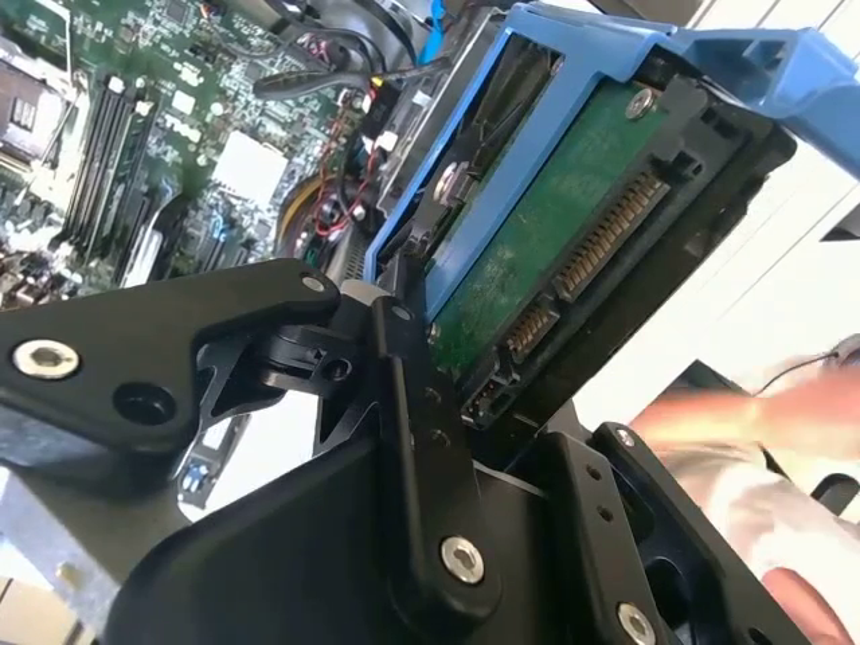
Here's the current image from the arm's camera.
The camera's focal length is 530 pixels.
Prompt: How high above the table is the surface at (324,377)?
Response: 32.8 cm

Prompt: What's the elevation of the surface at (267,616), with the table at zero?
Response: 38.3 cm

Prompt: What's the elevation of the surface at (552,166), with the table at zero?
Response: 29.9 cm

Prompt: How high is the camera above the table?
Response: 41.3 cm

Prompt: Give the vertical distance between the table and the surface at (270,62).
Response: 0.0 cm

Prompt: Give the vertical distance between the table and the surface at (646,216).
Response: 32.9 cm

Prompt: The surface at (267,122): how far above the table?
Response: 0.0 cm

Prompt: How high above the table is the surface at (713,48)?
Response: 31.6 cm

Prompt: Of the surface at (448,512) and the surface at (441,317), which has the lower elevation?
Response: the surface at (441,317)

